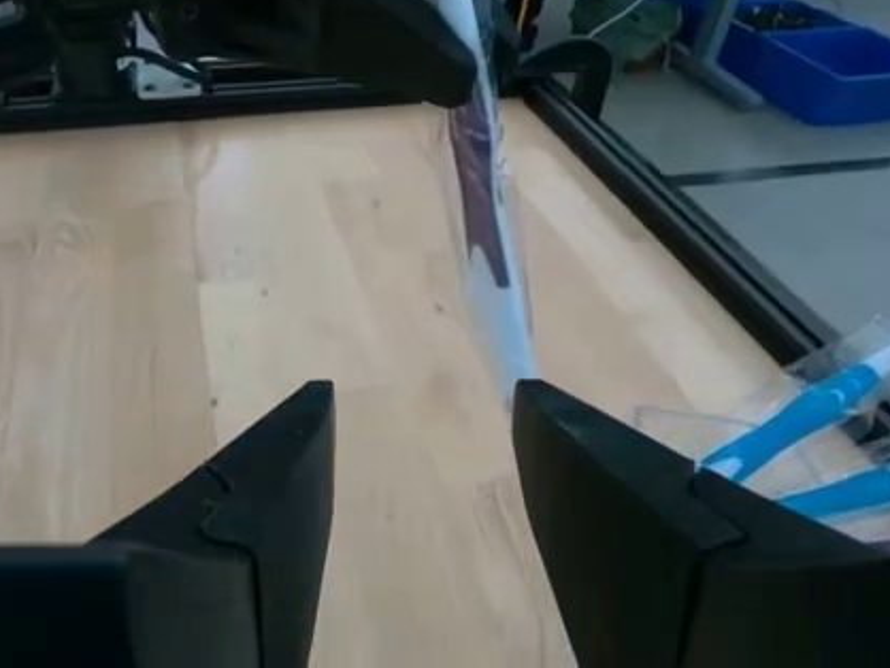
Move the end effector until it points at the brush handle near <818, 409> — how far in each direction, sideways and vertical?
right 13.7 cm; down 5.8 cm

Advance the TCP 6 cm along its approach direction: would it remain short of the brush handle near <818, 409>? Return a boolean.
true

